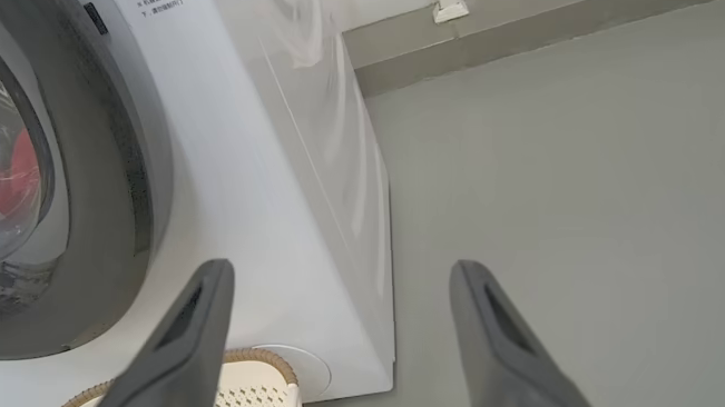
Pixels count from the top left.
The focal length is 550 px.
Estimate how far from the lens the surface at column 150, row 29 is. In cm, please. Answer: It's roughly 34.2 cm from the lens.
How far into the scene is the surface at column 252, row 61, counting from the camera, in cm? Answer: 37.5 cm.
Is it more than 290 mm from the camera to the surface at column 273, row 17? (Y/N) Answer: Y
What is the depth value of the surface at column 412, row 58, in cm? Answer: Looks like 108.2 cm.
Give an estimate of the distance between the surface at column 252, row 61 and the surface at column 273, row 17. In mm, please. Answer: Around 84 mm, point to point.
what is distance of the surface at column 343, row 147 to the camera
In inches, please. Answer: I'd estimate 22.7 in.
